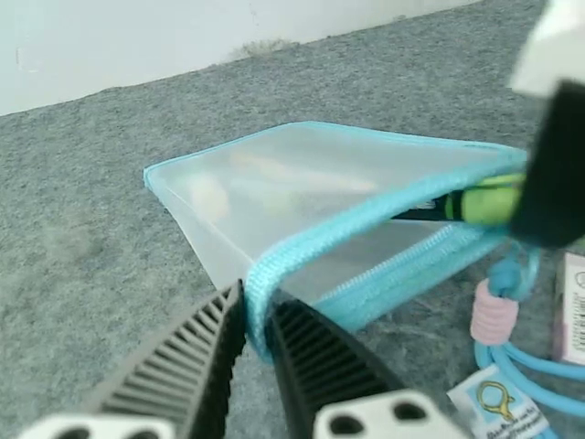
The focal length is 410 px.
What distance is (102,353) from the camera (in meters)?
0.21

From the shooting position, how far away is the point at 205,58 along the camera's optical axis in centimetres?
40.3

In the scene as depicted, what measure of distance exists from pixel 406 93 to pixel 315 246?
0.818 ft

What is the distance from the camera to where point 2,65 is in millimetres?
364

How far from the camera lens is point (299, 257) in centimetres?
11.1

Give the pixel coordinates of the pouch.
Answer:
(302, 192)

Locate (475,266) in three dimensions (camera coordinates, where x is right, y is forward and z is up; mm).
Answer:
(94, 210, -23)

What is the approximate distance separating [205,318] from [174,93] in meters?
0.32

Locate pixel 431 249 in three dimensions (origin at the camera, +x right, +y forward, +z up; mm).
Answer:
(46, 134, -9)

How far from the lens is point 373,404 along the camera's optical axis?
7.4 cm

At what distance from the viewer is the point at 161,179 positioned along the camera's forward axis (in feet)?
0.91

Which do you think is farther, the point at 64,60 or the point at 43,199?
the point at 64,60

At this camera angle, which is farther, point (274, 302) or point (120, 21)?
point (120, 21)

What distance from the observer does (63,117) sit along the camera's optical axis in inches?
14.58

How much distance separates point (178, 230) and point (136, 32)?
0.22 meters

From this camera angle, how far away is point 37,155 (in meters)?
0.34

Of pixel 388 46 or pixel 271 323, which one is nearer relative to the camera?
pixel 271 323

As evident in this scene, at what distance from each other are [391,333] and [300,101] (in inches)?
8.36
